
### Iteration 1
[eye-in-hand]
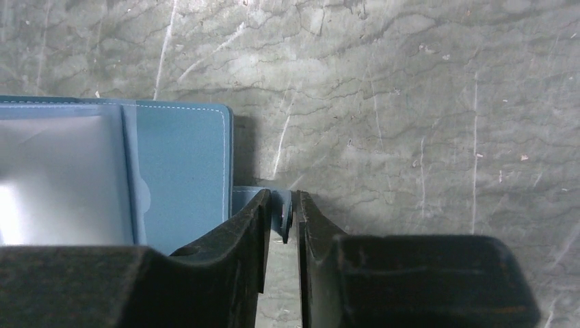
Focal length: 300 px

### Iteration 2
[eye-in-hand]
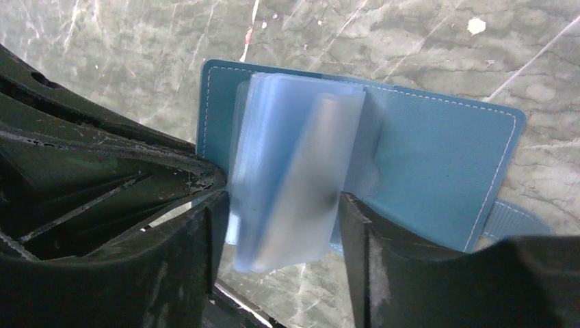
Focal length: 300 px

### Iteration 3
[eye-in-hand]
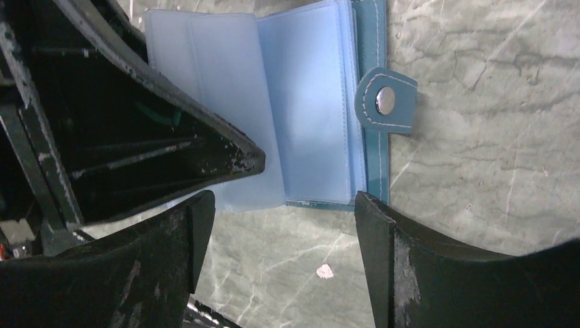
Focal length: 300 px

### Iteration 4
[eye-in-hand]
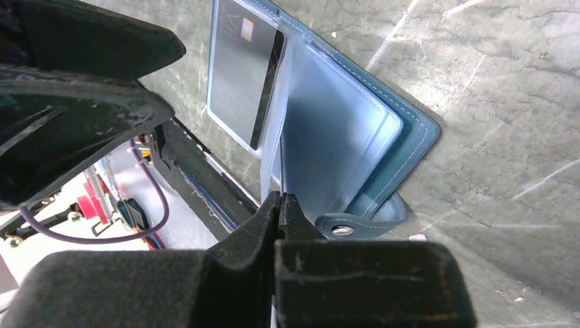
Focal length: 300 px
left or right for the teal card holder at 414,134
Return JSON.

{"result": "right"}

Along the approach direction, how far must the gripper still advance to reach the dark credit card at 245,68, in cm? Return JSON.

{"result_cm": 8}

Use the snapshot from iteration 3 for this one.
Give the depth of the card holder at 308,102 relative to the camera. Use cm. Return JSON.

{"result_cm": 15}

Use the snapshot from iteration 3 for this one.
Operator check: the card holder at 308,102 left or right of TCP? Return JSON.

{"result": "right"}

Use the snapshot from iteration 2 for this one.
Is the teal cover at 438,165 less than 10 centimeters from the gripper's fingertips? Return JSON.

{"result": true}

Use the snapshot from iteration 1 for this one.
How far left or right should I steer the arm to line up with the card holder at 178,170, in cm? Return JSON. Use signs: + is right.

{"right_cm": -5}

